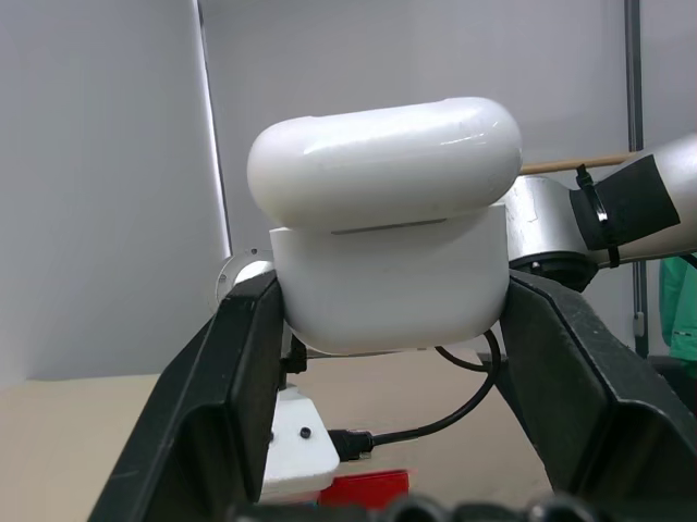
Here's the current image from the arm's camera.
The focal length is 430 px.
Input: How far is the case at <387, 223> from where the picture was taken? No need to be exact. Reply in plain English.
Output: Around 8 cm.
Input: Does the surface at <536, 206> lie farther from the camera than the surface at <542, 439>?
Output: yes
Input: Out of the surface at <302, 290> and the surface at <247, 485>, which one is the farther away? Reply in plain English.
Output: The more distant is the surface at <302, 290>.
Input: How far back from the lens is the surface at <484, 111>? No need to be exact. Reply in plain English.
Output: It's about 7 cm away.
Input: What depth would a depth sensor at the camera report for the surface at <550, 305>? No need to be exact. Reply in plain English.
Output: Depth: 8 cm.
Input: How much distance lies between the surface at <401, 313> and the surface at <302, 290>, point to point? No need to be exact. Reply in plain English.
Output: Approximately 2 cm.
